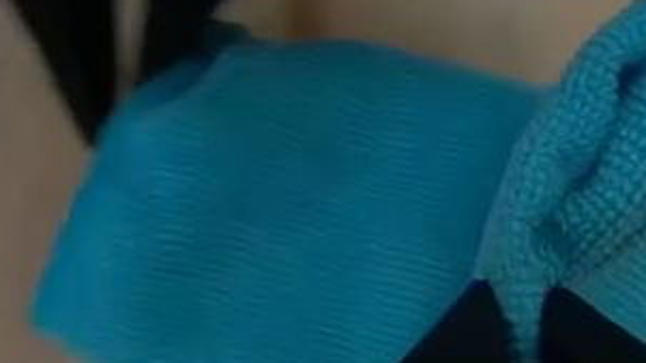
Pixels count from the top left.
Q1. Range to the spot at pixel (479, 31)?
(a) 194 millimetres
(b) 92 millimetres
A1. a

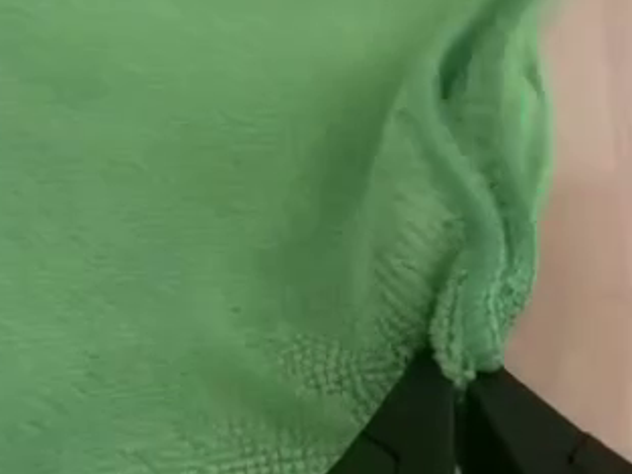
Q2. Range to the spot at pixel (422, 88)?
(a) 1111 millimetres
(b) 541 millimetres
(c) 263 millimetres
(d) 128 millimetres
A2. d

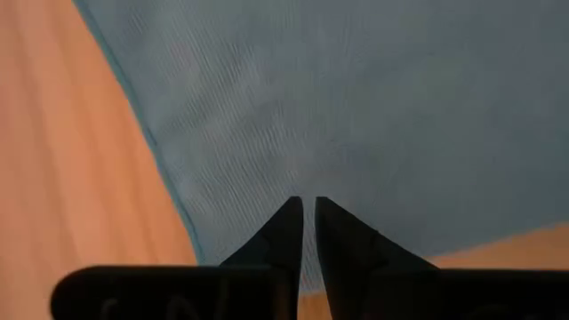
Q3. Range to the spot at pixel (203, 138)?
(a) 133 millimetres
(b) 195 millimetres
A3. a

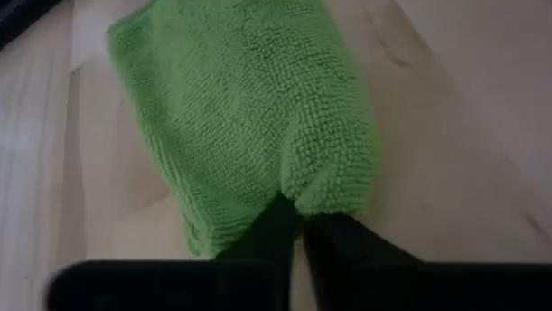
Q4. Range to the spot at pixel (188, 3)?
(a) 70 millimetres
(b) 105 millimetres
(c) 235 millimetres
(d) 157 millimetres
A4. d

